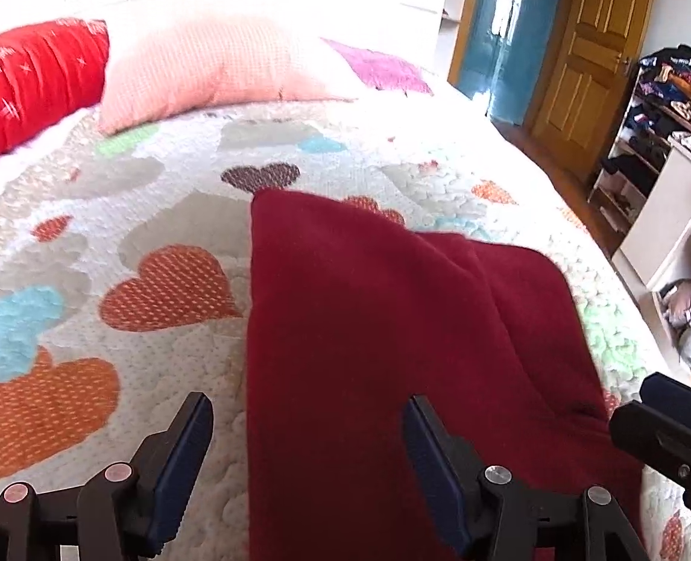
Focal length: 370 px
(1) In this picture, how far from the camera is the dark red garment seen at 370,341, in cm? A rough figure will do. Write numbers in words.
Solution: fifteen centimetres
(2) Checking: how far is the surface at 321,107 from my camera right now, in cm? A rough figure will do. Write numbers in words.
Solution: fifty-four centimetres
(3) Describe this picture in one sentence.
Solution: A dark red piece of cloth lies on a bed with a heart-patterned quilt and several pillows, with black gripper fingers in the foreground and a door and a cluttered shelf in the background.
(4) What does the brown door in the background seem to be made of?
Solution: Wood
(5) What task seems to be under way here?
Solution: It looks like a piece of fabric is being folded or handled.
